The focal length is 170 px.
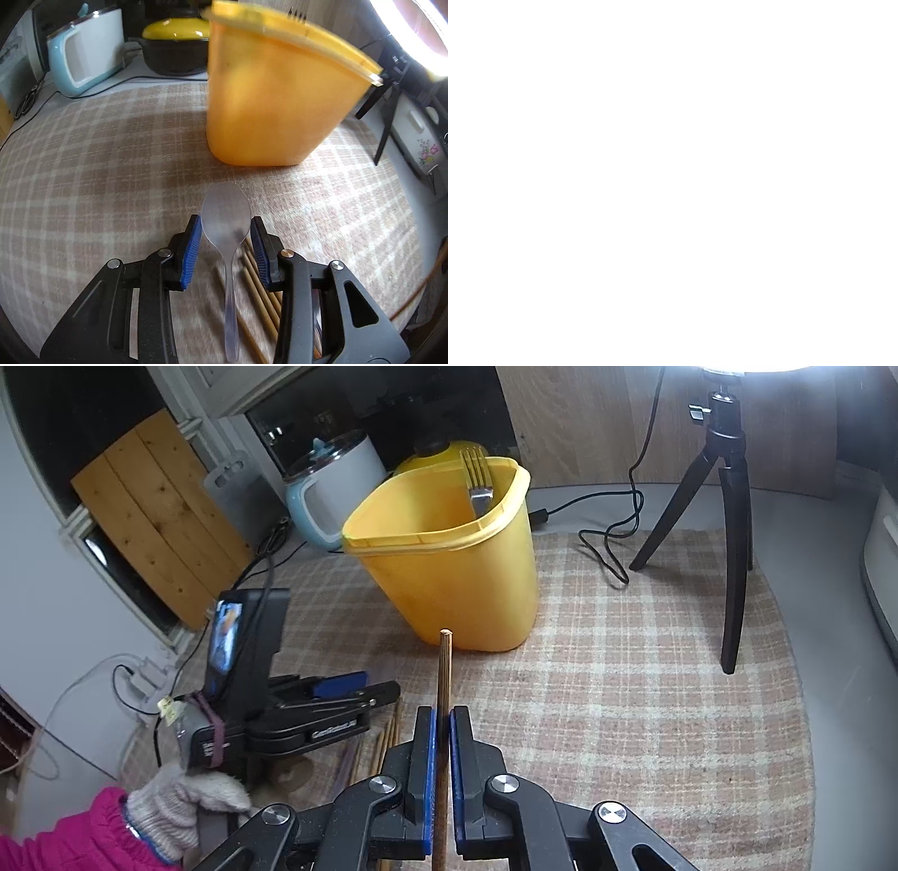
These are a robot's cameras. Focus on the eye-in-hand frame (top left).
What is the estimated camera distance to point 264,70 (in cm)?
7.8

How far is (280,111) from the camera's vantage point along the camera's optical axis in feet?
0.350

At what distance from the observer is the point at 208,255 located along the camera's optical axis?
5.05 inches

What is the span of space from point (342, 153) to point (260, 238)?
21.8cm

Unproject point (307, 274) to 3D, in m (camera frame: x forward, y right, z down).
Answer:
(0.060, 0.036, 0.042)

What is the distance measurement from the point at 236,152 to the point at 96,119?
0.657ft

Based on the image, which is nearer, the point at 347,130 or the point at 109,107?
the point at 109,107

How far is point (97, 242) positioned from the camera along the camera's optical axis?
113 mm

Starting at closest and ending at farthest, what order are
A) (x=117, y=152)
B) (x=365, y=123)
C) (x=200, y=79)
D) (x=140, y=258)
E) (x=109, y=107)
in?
(x=140, y=258), (x=117, y=152), (x=109, y=107), (x=200, y=79), (x=365, y=123)

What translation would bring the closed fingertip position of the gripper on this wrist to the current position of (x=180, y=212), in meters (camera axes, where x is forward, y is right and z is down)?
(0.012, -0.038, -0.004)

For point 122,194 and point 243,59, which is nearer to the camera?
point 243,59

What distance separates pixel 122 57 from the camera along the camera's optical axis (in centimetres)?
24.1

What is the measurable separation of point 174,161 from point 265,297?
15.1 cm

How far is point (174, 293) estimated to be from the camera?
108 millimetres

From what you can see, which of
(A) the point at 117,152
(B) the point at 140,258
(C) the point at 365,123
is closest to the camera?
(B) the point at 140,258

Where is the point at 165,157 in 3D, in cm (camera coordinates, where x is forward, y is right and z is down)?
(16.8, -6.1, -2.0)

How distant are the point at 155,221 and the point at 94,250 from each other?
0.218 ft

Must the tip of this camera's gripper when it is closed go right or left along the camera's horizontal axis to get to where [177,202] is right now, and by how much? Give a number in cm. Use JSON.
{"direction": "left", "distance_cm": 4.1}

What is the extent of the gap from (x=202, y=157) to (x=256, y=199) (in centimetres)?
6.8

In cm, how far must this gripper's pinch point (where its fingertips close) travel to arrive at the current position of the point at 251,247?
3.3

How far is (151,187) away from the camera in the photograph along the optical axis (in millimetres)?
149

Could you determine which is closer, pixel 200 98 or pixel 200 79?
pixel 200 98

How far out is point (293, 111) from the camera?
10.6 cm

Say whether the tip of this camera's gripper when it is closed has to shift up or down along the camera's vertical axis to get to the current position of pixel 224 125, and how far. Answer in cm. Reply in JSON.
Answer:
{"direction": "up", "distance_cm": 7.5}

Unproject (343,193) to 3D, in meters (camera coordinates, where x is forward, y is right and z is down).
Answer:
(0.182, 0.150, 0.020)

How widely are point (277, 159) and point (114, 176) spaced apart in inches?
6.49

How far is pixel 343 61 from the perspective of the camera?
63 millimetres
